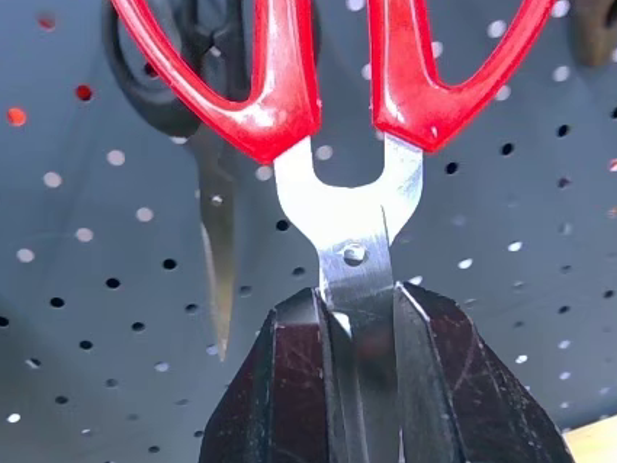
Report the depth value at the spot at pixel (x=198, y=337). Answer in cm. 25.1cm
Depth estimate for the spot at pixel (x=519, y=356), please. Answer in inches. 11.5in
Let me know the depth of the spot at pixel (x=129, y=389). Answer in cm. 25.8cm
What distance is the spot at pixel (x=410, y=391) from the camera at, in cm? 8.7cm
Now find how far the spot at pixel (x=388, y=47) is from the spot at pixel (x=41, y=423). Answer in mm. 240mm
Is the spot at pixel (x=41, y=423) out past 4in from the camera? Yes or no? yes
